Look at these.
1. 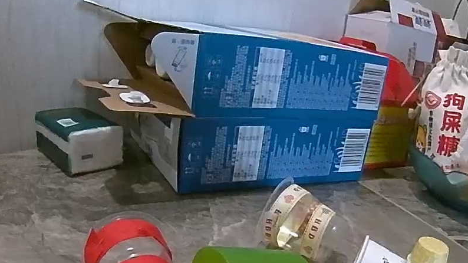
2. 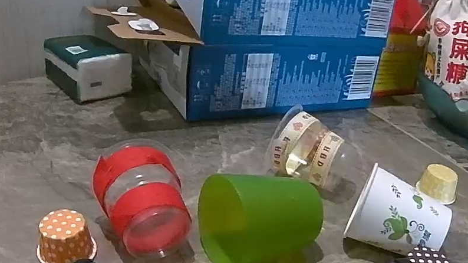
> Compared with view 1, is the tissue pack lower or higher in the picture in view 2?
higher
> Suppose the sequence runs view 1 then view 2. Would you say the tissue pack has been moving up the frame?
yes
